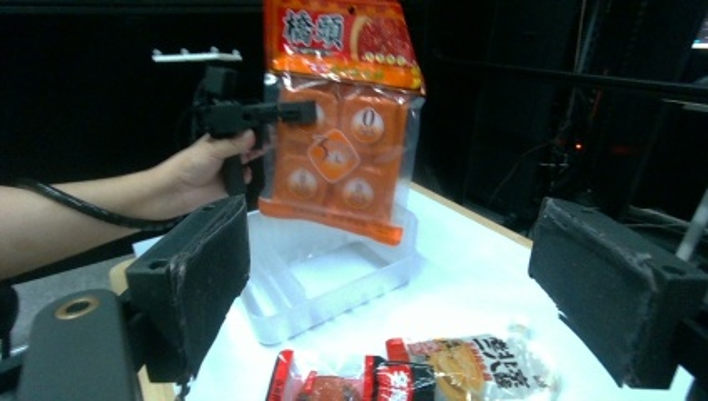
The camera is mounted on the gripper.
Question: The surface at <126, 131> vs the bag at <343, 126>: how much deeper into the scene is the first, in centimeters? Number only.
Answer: 75.9

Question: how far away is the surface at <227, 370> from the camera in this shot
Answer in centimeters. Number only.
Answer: 36.9

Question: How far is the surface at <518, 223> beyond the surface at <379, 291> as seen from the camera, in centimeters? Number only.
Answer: 131.1

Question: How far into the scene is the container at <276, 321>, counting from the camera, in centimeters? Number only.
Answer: 37.4

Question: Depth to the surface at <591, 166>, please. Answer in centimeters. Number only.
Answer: 191.6

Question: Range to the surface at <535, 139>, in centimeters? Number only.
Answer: 153.0

